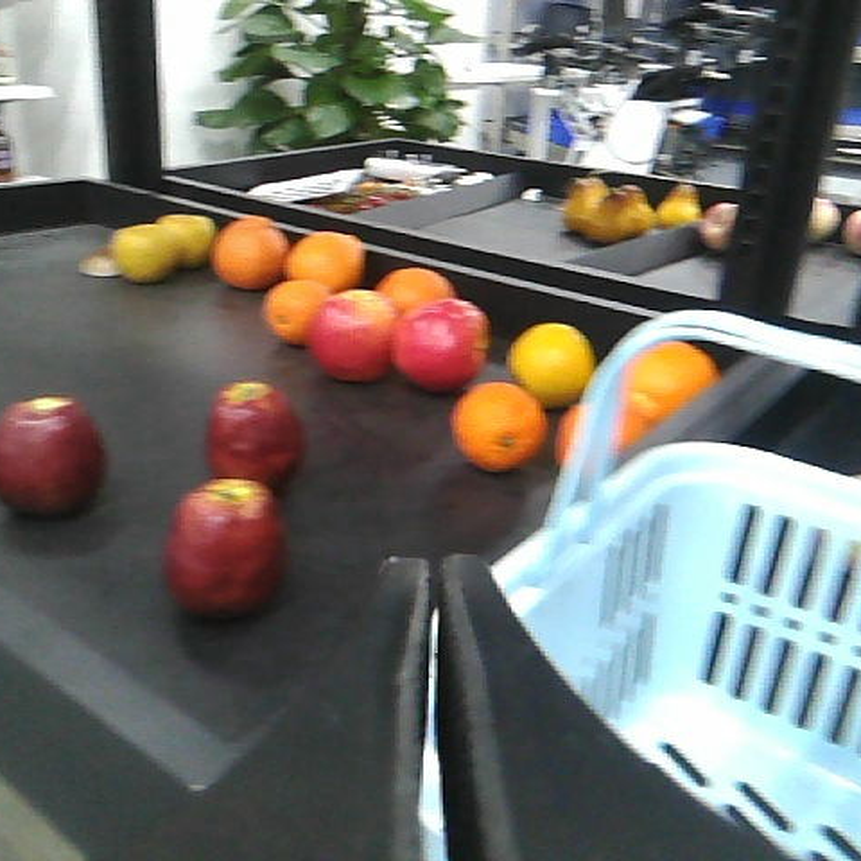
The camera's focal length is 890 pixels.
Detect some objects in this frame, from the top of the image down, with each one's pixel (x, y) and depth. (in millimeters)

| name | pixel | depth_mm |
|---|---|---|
| yellow pear | [583, 196] | 1528 |
| yellow pear | [680, 207] | 1542 |
| yellow pear | [626, 212] | 1473 |
| yellow fruit | [194, 234] | 1229 |
| orange fruit | [252, 253] | 1146 |
| yellow fruit | [144, 253] | 1155 |
| orange fruit | [336, 259] | 1091 |
| orange fruit | [408, 289] | 965 |
| orange fruit | [289, 309] | 968 |
| red apple | [350, 334] | 862 |
| red apple | [440, 345] | 840 |
| yellow fruit | [555, 363] | 825 |
| orange fruit | [664, 377] | 776 |
| orange fruit | [495, 426] | 704 |
| red apple | [253, 431] | 643 |
| red apple | [225, 549] | 507 |

